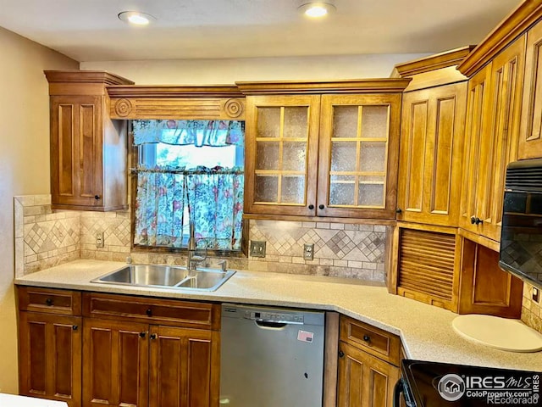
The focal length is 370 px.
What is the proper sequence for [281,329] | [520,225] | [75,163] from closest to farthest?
[520,225] → [281,329] → [75,163]

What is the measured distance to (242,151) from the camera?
278cm

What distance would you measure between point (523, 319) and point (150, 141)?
8.73ft

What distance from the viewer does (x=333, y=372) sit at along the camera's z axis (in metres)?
2.12

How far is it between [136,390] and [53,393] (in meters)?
0.59

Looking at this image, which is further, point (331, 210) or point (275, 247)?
point (275, 247)

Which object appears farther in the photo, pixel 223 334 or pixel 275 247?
pixel 275 247

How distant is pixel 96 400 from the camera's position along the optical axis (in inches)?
92.7

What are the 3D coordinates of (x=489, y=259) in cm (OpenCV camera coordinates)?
(115, 30, 192)

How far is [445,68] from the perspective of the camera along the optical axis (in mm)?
1959

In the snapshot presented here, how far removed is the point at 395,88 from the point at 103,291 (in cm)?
219

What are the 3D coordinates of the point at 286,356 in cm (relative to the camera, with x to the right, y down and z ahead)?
(9, 89, 214)

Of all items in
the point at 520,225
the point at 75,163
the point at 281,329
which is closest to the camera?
the point at 520,225

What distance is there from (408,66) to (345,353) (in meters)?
1.68

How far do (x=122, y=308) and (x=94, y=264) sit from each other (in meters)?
0.71

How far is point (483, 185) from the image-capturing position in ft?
5.41

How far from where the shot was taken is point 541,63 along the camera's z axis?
1.25 metres

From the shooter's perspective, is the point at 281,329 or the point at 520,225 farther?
the point at 281,329

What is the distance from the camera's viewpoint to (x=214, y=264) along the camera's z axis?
2840mm

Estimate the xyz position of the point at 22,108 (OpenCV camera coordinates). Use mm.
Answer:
(-1633, -626, 2398)

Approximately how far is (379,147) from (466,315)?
1063 mm

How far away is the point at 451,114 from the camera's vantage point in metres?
1.94

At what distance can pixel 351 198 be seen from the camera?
2.33 meters
